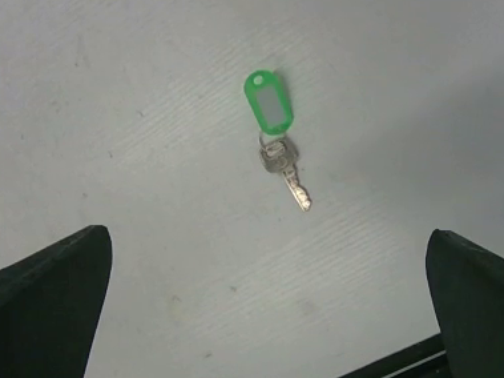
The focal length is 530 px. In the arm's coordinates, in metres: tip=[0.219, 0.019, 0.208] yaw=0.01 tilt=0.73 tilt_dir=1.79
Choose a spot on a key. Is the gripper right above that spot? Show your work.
Key: pixel (286, 169)
Going straight down, the gripper lands at: (327, 150)
Error right in the picture: about -0.028 m
Error up in the picture: about -0.014 m
Picture right, in the arm's axes = (cos(yaw), sin(yaw)) = (cos(0.01), sin(0.01)) = (1.000, 0.010)
Picture up, in the arm's axes = (-sin(yaw), cos(yaw)) = (-0.010, 1.000)
Move = error right * picture right + error up * picture up = -0.028 * (1.000, 0.010) + (-0.014) * (-0.010, 1.000) = (-0.028, -0.014) m
New position = tip + move = (0.219, 0.019) + (-0.028, -0.014) = (0.191, 0.005) m
Length of the move = sqrt((-0.028)^2 + (-0.014)^2) = 0.031 m
Lined up (within 0.02 m)? 0.031 >= 0.02, so no
